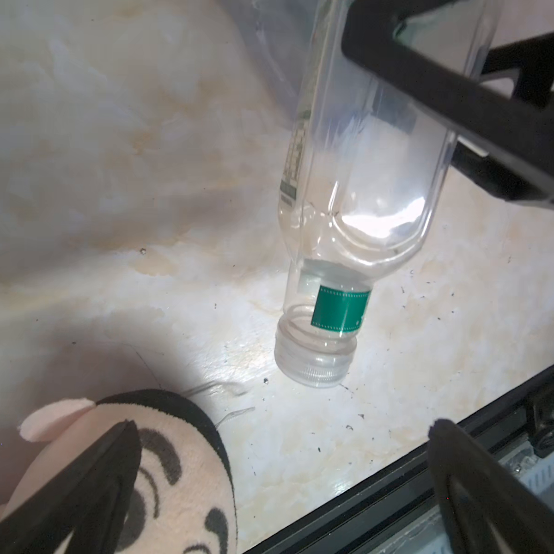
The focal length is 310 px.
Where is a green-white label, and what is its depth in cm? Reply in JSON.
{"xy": [338, 310], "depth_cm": 12.9}
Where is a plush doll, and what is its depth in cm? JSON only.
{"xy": [181, 505], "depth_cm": 14.1}
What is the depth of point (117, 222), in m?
0.194
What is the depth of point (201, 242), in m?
0.212
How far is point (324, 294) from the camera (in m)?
0.129
